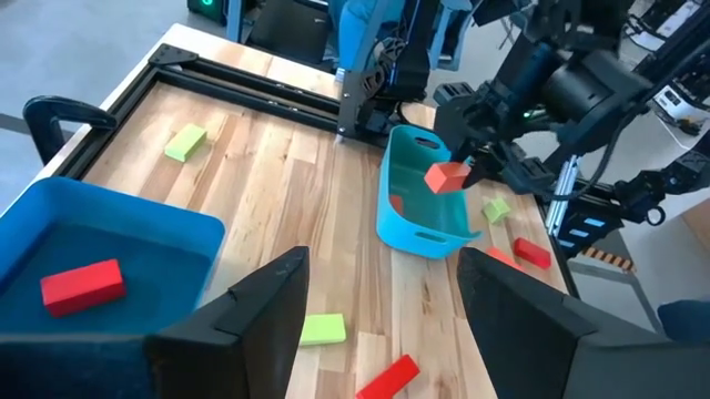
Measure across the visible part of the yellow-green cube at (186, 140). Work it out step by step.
Physical size ≈ 6.3 cm
Endpoints: (171, 158), (199, 126)
Apparent size = √((199 - 171)² + (158 - 126)²) = 43 px
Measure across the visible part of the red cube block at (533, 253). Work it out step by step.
Physical size ≈ 7.2 cm
Endpoints: (514, 244), (551, 262)
Apparent size = √((551 - 514)² + (262 - 244)²) = 41 px
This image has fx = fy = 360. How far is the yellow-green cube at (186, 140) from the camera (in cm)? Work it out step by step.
Depth = focal length × physical size / apparent size = 360 × 6.3 / 43 = 52.7 cm
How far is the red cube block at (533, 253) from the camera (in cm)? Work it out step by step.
Depth = focal length × physical size / apparent size = 360 × 7.2 / 41 = 63.2 cm
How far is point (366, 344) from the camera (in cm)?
42.5
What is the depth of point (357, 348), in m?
0.418
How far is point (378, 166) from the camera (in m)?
0.626
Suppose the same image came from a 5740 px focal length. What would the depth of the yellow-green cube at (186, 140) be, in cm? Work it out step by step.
Depth = focal length × physical size / apparent size = 5740 × 6.3 / 43 = 841.0 cm
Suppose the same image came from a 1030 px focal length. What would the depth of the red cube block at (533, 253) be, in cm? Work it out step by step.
Depth = focal length × physical size / apparent size = 1030 × 7.2 / 41 = 180.9 cm
